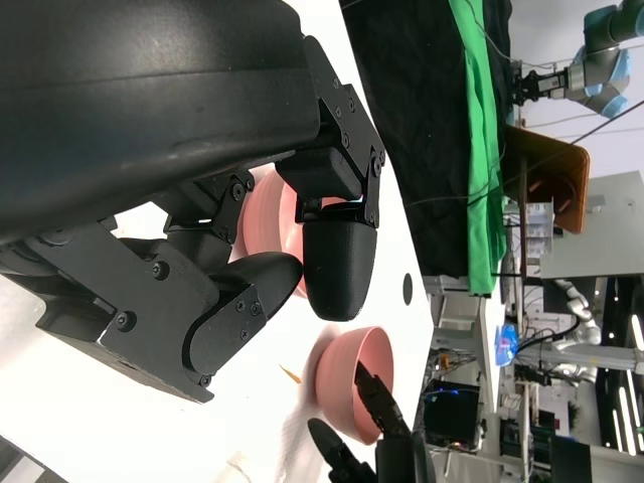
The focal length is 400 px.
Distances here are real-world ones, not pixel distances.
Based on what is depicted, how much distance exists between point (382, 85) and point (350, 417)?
2.259ft

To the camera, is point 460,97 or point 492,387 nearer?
point 460,97

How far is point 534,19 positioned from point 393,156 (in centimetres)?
114.5

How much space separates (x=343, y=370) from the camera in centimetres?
41.2

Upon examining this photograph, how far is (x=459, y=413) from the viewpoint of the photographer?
2.442 meters

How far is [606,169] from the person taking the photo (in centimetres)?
210.1

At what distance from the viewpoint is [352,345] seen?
42.5cm

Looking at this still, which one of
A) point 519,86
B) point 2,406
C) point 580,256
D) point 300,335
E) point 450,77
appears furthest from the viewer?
point 580,256

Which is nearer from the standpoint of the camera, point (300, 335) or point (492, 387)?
point (300, 335)

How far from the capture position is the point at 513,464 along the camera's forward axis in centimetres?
248.3

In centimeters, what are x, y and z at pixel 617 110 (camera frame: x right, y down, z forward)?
(100.9, -45.8, 137.4)

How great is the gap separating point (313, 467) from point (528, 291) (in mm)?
3444

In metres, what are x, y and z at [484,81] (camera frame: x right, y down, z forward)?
(0.349, -0.357, 0.880)

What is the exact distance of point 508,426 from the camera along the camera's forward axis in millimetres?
2710

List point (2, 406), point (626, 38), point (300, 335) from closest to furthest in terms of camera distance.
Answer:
1. point (2, 406)
2. point (300, 335)
3. point (626, 38)

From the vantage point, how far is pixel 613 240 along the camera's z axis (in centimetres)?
141.0

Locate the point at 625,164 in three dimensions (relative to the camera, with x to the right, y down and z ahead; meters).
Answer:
(1.549, -0.401, 2.052)

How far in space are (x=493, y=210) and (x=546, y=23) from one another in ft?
3.234

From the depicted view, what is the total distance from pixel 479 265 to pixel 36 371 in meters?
1.057

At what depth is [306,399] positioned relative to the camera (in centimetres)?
43.3

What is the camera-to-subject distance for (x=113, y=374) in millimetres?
237

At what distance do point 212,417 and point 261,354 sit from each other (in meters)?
0.070

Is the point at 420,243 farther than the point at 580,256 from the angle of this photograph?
No
